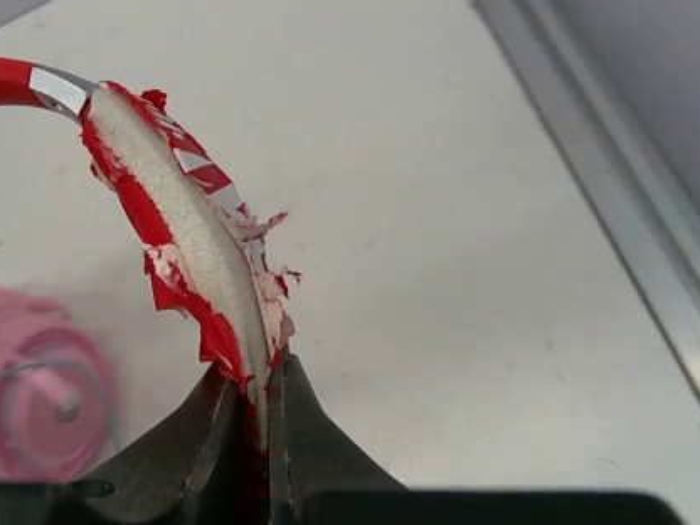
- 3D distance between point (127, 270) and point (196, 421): 14.7 inches.
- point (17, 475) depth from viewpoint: 13.1 inches.
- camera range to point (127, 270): 17.5 inches.
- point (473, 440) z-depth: 14.2 inches.
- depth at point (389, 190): 16.8 inches.
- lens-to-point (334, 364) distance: 15.4 inches.
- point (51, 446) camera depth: 13.5 inches.
